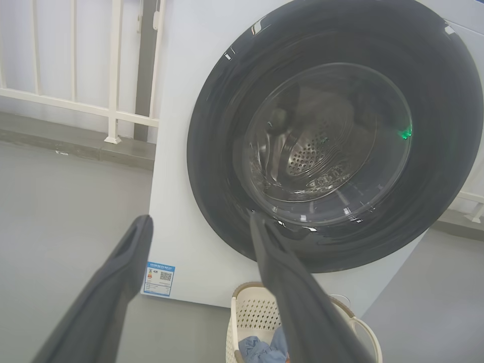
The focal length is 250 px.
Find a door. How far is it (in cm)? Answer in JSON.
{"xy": [208, 166], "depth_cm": 43.9}
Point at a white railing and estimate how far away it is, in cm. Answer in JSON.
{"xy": [38, 96], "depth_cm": 127.1}
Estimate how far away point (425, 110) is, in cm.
38.9
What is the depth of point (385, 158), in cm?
47.2
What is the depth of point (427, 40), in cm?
32.8
